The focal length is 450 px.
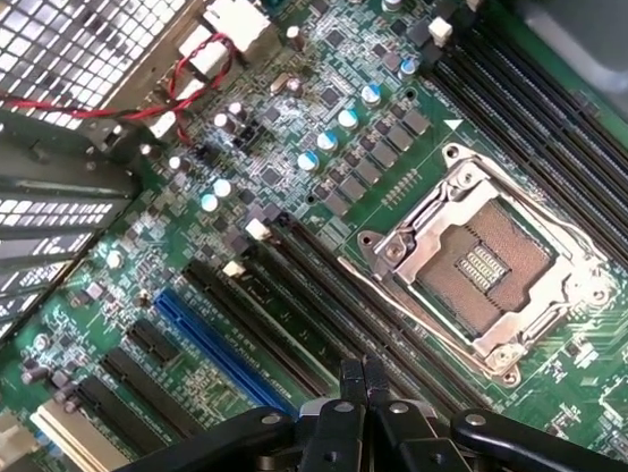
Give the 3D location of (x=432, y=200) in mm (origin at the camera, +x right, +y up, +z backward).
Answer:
(54, 16, -201)

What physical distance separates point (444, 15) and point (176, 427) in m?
0.231

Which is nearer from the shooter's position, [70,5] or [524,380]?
[70,5]

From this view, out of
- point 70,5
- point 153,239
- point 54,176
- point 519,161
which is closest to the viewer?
point 70,5

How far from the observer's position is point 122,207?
0.218m

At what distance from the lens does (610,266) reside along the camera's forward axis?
0.648 feet

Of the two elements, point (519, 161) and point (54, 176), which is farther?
point (519, 161)

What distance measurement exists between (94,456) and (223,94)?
0.183 metres

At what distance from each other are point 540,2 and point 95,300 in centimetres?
24.6

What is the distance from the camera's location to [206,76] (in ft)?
0.619

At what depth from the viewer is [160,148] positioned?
217 mm

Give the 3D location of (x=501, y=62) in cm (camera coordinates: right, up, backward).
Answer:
(8.4, 7.7, -19.7)

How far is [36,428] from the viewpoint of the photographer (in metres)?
0.228

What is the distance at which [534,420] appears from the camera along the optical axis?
204mm

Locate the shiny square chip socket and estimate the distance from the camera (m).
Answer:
(493, 263), 0.202 m

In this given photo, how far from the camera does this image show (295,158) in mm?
211

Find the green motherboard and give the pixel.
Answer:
(306, 117)

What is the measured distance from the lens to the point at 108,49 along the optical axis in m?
0.162

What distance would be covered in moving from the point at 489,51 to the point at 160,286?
189mm
